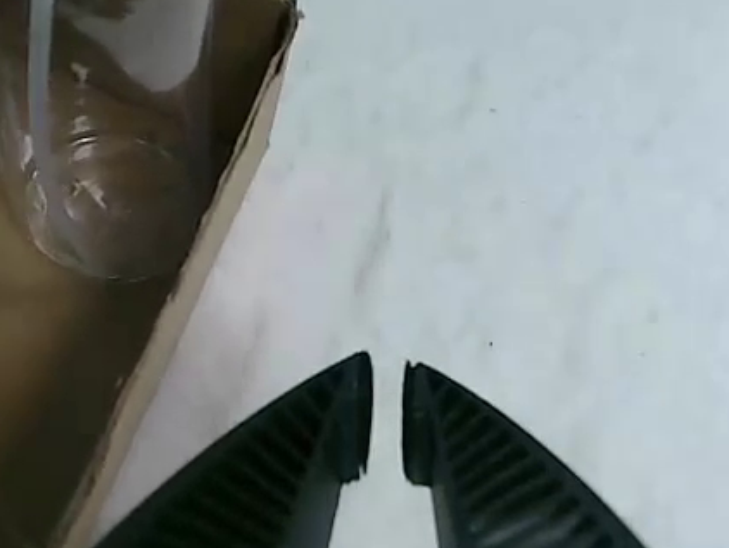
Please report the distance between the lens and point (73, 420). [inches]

6.7 in.

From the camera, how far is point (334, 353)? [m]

0.193 m or so.

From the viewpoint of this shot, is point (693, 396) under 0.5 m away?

Yes

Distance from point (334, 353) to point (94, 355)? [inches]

Somewhere around 2.1 in.

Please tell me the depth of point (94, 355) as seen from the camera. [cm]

Its depth is about 17.8 cm.

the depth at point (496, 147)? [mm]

The depth is 238 mm.

